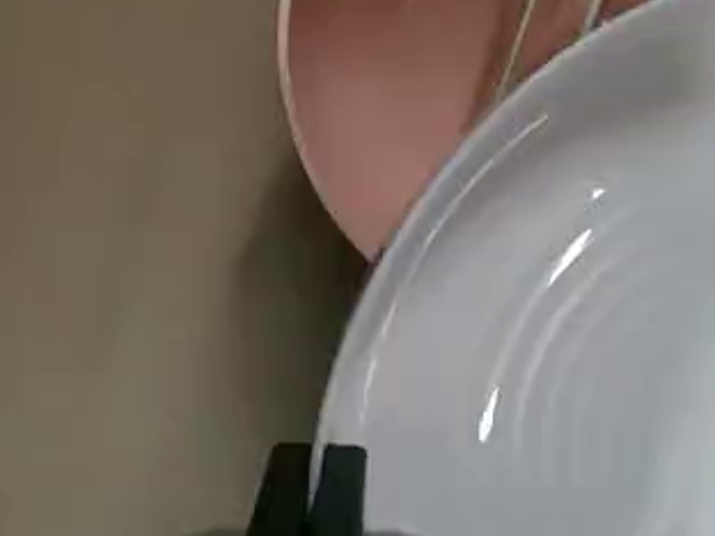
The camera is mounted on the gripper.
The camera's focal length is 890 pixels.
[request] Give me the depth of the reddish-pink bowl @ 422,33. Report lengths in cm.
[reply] ~38.0 centimetres
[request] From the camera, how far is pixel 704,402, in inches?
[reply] ~7.2 inches
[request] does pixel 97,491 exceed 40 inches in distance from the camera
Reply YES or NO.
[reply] NO
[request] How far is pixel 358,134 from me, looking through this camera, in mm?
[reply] ~357 millimetres
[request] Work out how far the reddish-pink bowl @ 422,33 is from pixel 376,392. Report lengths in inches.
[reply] ~10.1 inches
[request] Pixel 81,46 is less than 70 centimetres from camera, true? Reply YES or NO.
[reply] YES
